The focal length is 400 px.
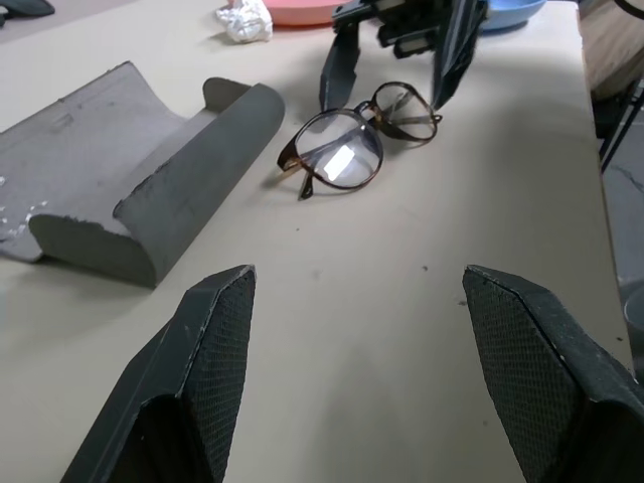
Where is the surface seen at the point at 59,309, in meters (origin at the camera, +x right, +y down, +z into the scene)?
(-0.108, 0.027, 0.163)

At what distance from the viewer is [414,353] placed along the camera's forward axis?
0.144 m

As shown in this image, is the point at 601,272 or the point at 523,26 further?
the point at 523,26

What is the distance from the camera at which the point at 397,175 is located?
230 mm

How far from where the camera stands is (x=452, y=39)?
219mm

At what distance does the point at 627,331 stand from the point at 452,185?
10.6cm

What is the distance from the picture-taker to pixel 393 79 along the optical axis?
1.071 ft

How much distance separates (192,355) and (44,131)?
21.9cm

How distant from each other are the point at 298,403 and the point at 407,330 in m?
0.049

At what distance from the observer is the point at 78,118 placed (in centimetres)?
23.7

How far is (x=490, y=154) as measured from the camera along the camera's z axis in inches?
9.61

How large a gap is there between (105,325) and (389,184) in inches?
6.09

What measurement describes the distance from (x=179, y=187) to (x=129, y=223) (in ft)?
0.108

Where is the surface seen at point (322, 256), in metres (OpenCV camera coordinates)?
(0.000, 0.006, 0.183)

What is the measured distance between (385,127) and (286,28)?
0.286 meters

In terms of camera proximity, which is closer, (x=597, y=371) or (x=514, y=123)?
(x=597, y=371)

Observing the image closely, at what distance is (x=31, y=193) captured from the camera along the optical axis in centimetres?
21.5

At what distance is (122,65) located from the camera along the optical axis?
0.265m

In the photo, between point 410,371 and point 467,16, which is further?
point 467,16

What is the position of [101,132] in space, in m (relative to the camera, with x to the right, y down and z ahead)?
(-0.139, -0.070, 0.250)

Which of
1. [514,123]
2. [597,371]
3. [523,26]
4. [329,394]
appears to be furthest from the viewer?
[523,26]

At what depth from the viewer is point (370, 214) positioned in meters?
0.204

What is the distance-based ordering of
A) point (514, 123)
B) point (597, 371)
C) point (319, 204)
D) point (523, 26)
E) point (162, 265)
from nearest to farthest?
point (597, 371)
point (162, 265)
point (319, 204)
point (514, 123)
point (523, 26)
